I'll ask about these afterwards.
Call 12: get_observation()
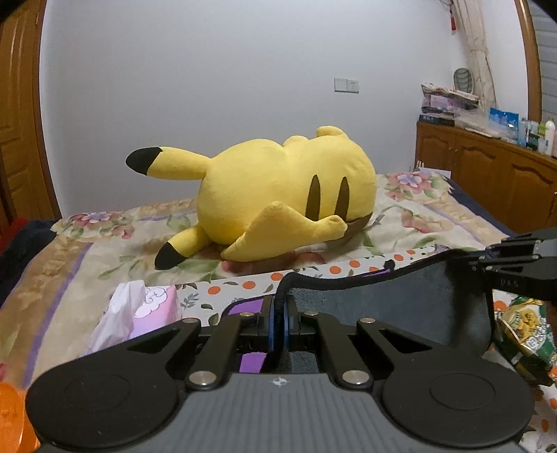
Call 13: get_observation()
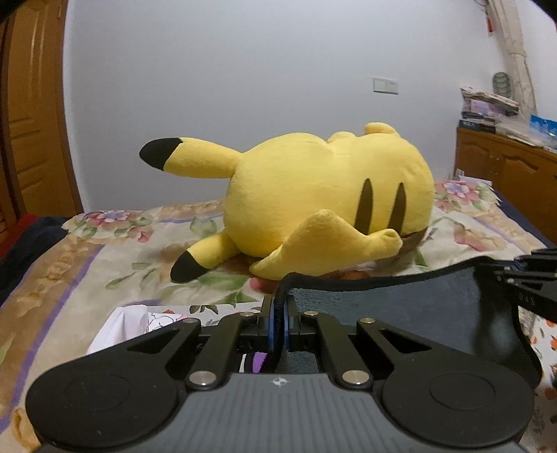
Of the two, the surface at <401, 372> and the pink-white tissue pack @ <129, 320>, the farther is the pink-white tissue pack @ <129, 320>.
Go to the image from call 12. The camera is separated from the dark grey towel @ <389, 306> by 198 mm.
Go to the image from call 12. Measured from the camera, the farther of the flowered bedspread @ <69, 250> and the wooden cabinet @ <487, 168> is the wooden cabinet.
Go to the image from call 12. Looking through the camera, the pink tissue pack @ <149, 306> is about 279 mm away.
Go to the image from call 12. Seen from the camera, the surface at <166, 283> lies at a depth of 445 mm.
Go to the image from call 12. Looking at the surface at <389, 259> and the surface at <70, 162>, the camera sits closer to the surface at <389, 259>.
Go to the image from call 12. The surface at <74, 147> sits 1162 mm from the camera.
